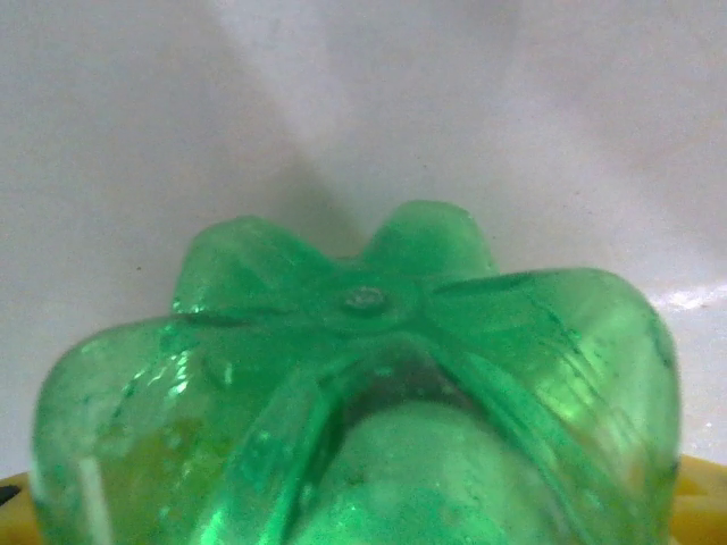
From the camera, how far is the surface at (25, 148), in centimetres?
8.8 centimetres.

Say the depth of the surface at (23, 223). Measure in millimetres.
96 millimetres.

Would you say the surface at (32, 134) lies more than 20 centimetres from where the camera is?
No.

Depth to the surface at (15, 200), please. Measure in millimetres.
94 millimetres.

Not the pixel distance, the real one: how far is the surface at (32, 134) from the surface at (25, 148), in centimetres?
0.4 centimetres.

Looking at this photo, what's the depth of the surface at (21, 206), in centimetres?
9.4 centimetres.

